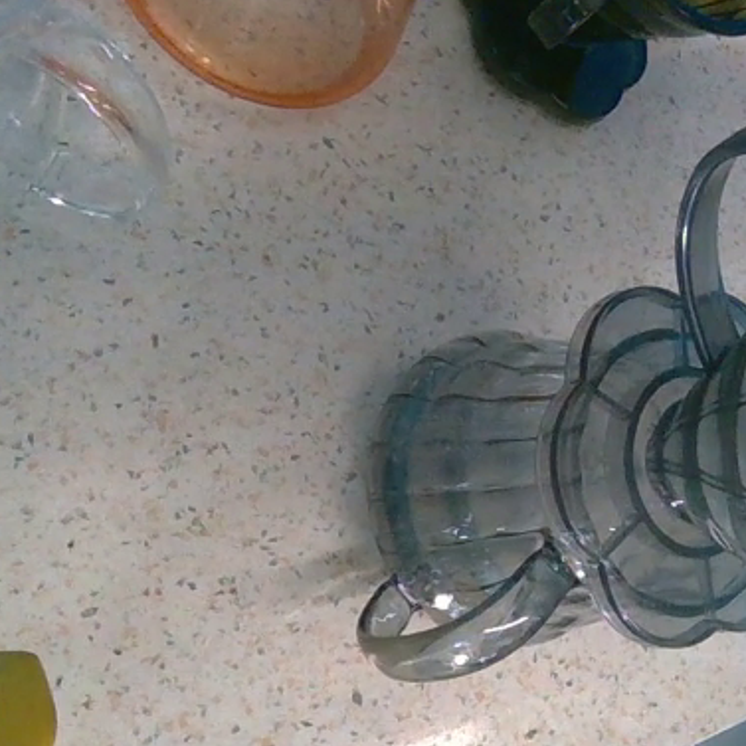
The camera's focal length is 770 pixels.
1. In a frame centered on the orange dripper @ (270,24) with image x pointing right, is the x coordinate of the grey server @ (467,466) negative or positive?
Positive.
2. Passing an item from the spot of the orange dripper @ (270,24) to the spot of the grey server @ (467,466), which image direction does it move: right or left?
Right.
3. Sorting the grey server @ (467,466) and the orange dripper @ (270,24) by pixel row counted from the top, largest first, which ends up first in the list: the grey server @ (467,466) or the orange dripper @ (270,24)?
The grey server.
